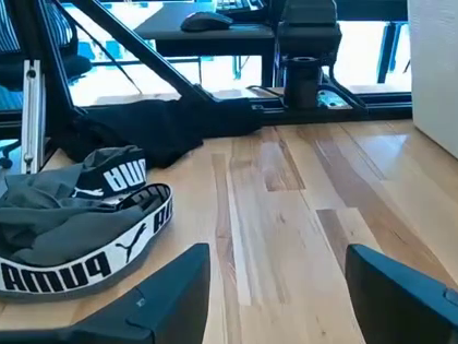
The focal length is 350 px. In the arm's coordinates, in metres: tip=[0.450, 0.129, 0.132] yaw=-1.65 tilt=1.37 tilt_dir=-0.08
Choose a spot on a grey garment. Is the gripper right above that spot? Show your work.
Grey garment: pixel (43, 228)
Going straight down, the gripper lands: below the picture
Error right in the picture ≈ -0.166 m
Error up in the picture ≈ 0.124 m
Picture right, in the arm's axes = (cos(yaw), sin(yaw)) = (cos(-1.65), sin(-1.65)) = (-0.079, -0.997)
Picture up, in the arm's axes = (-sin(yaw), cos(yaw)) = (0.997, -0.079)
Move = error right × picture right + error up × picture up = -0.166 × (-0.079, -0.997) + 0.124 × (0.997, -0.079) = (0.137, 0.156) m
Goal = tip + move = (0.450, 0.129) + (0.137, 0.156) = (0.587, 0.285) m
Distance to move = √(0.137² + 0.156²) = 0.208 m
Lined up (within 0.02 m)? 0.208 ≥ 0.02, so no
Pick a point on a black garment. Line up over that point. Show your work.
Black garment: pixel (164, 126)
Going straight down, the gripper lands: below the picture
Error right in the picture ≈ -0.131 m
Error up in the picture ≈ 0.373 m
Picture right, in the arm's axes = (cos(yaw), sin(yaw)) = (cos(-1.65), sin(-1.65)) = (-0.079, -0.997)
Picture up, in the arm's axes = (-sin(yaw), cos(yaw)) = (0.997, -0.079)
Move = error right × picture right + error up × picture up = -0.131 × (-0.079, -0.997) + 0.373 × (0.997, -0.079) = (0.382, 0.101) m
Goal = tip + move = (0.450, 0.129) + (0.382, 0.101) = (0.832, 0.230) m
Distance to move = √(0.382² + 0.101²) = 0.395 m
Already lined up (within 0.02 m)? 0.395 ≥ 0.02, so no
